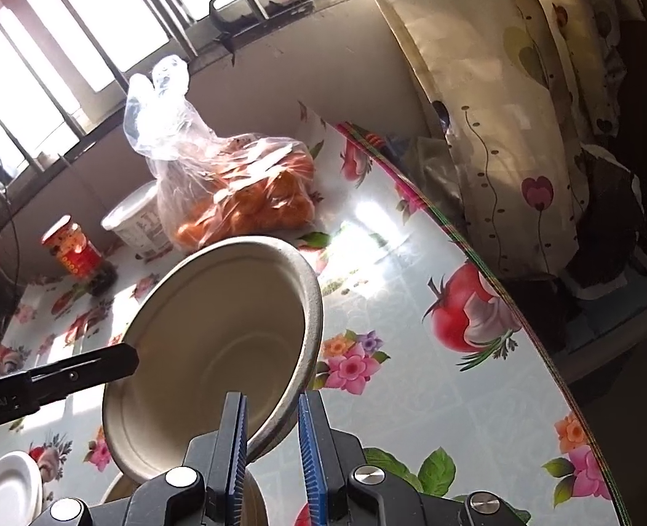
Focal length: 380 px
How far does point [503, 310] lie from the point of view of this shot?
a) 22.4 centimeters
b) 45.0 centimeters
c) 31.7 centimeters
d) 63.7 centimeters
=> a) 22.4 centimeters
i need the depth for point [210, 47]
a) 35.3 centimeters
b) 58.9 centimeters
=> b) 58.9 centimeters
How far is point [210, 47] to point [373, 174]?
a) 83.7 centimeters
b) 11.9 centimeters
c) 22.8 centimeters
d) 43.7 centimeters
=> d) 43.7 centimeters
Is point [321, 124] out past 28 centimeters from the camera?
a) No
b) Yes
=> b) Yes
